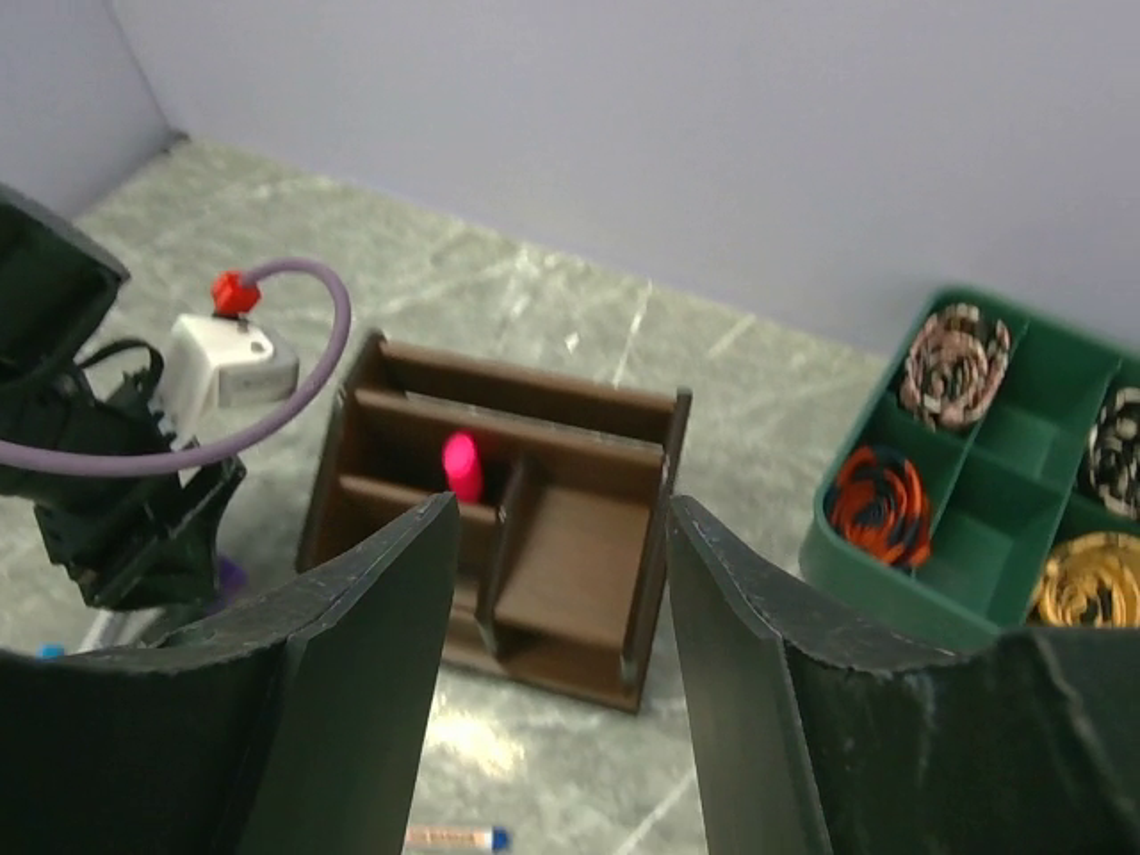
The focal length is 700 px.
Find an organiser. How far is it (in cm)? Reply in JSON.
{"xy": [537, 570], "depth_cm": 36.7}
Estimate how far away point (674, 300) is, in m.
0.596
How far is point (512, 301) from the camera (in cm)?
59.9
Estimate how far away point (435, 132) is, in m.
0.605
